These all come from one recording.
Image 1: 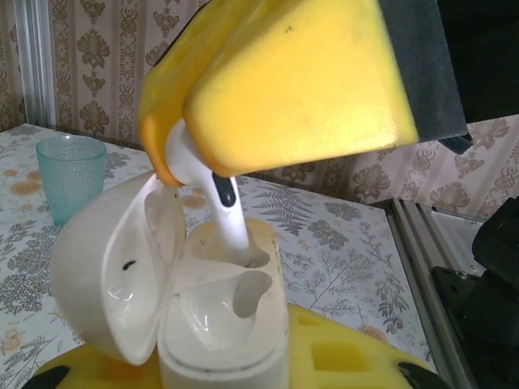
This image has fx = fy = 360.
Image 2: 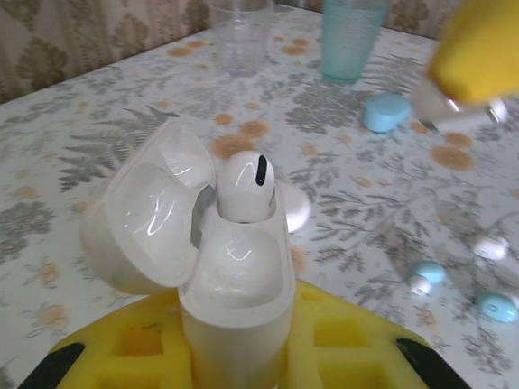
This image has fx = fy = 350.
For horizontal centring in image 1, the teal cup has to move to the right.
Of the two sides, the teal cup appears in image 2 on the right.
